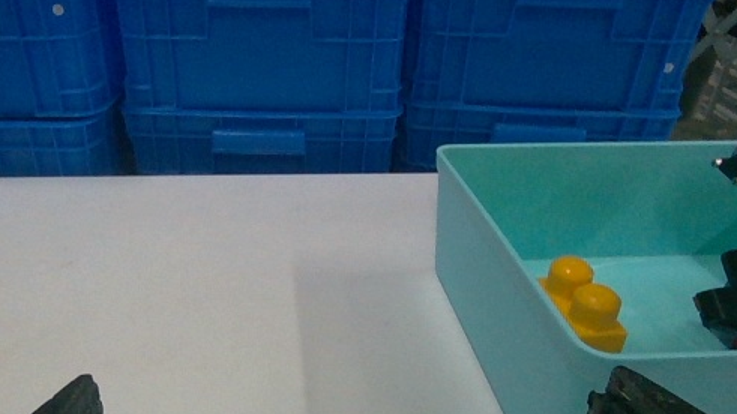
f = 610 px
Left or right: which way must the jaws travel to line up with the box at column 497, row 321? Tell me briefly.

Right, as far as I can tell.

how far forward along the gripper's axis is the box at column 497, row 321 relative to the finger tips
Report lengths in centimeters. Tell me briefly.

Roughly 19.5 centimeters ahead of the tips.

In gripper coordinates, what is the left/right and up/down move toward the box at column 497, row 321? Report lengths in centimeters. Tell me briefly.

Shift 10.3 centimeters to the right and 14.0 centimeters down.

